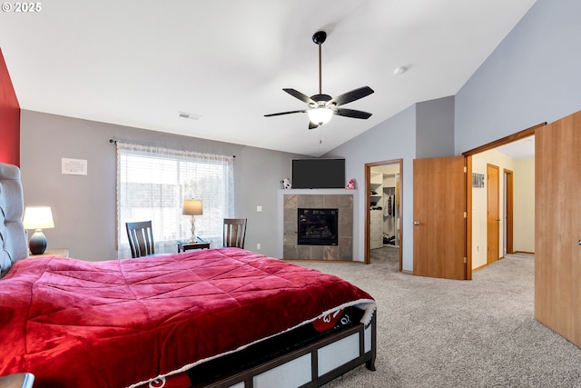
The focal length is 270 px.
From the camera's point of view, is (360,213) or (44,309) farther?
(360,213)

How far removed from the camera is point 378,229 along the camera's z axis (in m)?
7.30

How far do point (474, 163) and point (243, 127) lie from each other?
4244 millimetres

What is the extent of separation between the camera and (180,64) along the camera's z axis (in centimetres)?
286

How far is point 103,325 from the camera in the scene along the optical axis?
1160 mm

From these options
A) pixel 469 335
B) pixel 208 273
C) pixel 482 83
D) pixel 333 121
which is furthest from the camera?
pixel 333 121

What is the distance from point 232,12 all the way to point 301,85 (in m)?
1.43

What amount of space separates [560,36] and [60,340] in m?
4.36

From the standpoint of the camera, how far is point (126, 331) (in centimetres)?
115

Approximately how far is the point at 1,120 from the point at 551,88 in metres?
5.39

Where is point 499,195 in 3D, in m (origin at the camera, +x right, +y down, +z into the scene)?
(4.61, 0.04, 5.88)

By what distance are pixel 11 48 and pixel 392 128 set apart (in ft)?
16.8

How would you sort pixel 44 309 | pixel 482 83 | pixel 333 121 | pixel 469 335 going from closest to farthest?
pixel 44 309
pixel 469 335
pixel 482 83
pixel 333 121

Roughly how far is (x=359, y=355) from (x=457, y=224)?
3.30 meters

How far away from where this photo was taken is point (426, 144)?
459 cm

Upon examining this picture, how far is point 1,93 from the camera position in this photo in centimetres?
249

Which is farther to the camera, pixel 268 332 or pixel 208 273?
pixel 208 273

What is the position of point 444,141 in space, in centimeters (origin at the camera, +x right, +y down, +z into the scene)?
(263, -90, 456)

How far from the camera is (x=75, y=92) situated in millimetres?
3119

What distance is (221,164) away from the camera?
199 inches

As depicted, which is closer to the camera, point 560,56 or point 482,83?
point 560,56

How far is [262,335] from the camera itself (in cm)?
146

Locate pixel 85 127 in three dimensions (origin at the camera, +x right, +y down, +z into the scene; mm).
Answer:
(-2895, -937, 3777)
